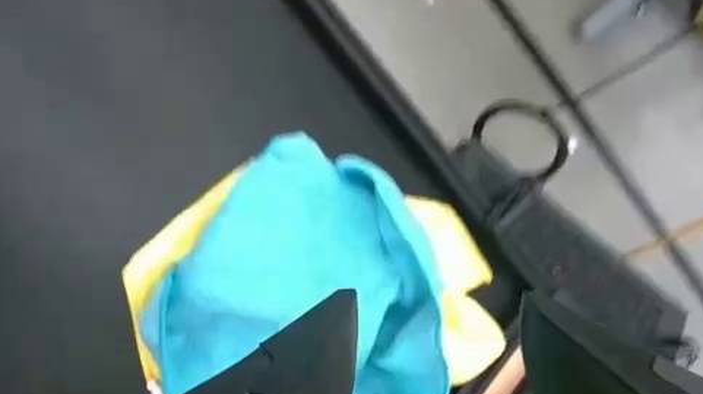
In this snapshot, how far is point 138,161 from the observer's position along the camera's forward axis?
0.357 m

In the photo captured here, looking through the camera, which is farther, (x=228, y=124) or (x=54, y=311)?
(x=228, y=124)

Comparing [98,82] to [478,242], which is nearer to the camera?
[98,82]

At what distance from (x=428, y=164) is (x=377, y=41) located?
111.4cm

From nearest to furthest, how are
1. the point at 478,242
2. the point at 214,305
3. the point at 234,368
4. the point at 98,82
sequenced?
1. the point at 234,368
2. the point at 214,305
3. the point at 98,82
4. the point at 478,242

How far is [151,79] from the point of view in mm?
373

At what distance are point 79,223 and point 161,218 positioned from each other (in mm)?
50

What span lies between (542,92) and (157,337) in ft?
5.348

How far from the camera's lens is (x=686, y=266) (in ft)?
5.666

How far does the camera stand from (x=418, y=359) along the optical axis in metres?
0.322

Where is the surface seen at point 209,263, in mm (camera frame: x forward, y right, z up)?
(313, -90, -43)

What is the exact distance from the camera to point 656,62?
192.5 cm

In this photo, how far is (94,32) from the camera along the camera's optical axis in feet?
1.206

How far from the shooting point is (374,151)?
0.425 m

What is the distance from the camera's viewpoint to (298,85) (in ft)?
1.358

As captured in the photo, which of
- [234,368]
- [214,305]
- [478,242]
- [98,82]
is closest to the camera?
[234,368]

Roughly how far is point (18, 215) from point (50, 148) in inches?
1.91

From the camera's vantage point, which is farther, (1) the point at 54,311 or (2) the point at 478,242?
(2) the point at 478,242

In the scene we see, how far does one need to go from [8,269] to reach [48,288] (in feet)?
0.083

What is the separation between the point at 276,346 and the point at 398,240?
0.258m

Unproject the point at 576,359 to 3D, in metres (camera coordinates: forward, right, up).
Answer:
(0.074, 0.037, -0.027)

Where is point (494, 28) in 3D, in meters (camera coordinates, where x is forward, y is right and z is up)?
(1.636, 0.499, 0.584)

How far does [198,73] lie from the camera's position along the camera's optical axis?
0.387 metres
